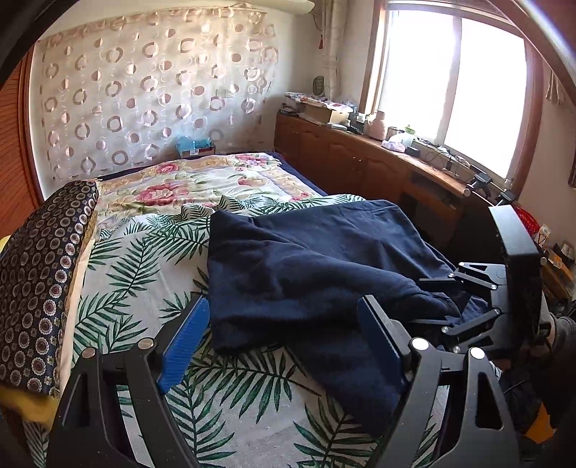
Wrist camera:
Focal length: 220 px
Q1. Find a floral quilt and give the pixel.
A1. (x=202, y=180)

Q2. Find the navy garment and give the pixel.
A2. (x=316, y=259)

